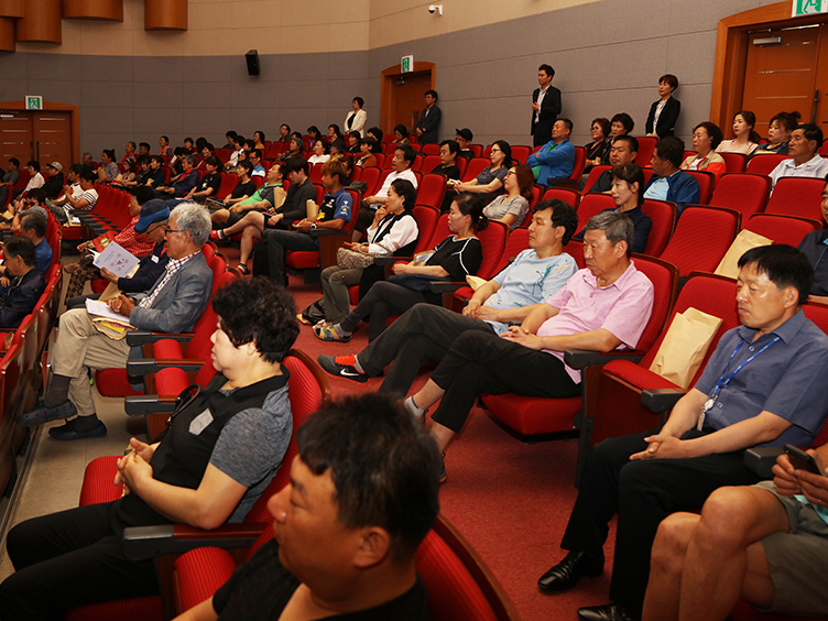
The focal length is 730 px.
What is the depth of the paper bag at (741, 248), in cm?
322.7
